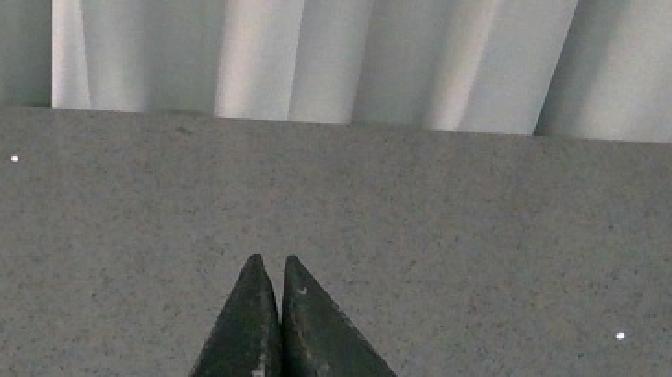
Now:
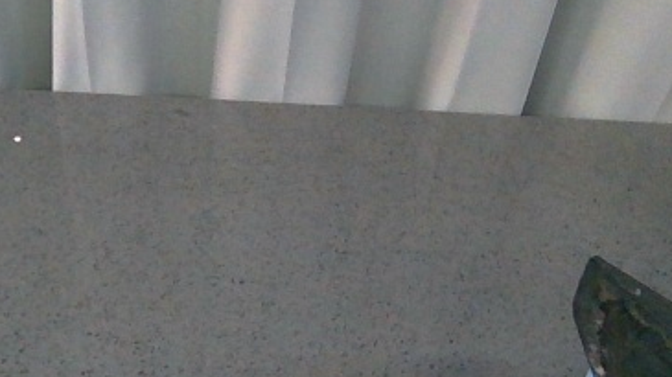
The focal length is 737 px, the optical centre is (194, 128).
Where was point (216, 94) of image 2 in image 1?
[219, 112]
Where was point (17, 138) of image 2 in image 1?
[14, 158]
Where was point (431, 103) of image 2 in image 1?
[441, 122]
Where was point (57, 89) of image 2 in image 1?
[57, 105]
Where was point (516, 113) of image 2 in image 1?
[528, 132]
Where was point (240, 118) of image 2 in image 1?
[244, 137]
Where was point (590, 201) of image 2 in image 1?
[605, 227]
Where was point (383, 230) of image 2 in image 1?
[393, 258]
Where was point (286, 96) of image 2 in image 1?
[291, 114]
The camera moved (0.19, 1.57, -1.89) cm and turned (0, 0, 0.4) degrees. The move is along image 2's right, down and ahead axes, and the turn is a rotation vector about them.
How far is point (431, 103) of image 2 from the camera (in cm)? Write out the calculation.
Match in image 1: (441, 122)
Lens distortion: small
Without the rotation = (441, 122) rotated by (0, 0, -0.4) degrees = (441, 120)
Parallax in y = 120 - 103 = 17 px
Pixels from centre = 120 - 128 = -8 px
Depth = (focal length · move down - pixels from centre · move ahead) / parallax = (737 · 1.57 - (-8) · (-1.89)) / 17 = (1157.09 - 15.12) / 17 = 1141.97 / 17 = 67.2 cm
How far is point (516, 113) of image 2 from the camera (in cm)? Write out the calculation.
Match in image 1: (528, 132)
Lens distortion: small
Without the rotation = (528, 132) rotated by (0, 0, -0.4) degrees = (528, 130)
Parallax in y = 130 - 113 = 17 px
Pixels from centre = 130 - 128 = 2 px
Depth = (focal length · move down - pixels from centre · move ahead) / parallax = (737 · 1.57 - 2 · (-1.89)) / 17 = (1157.09 - (-3.78)) / 17 = 1160.87 / 17 = 68.3 cm
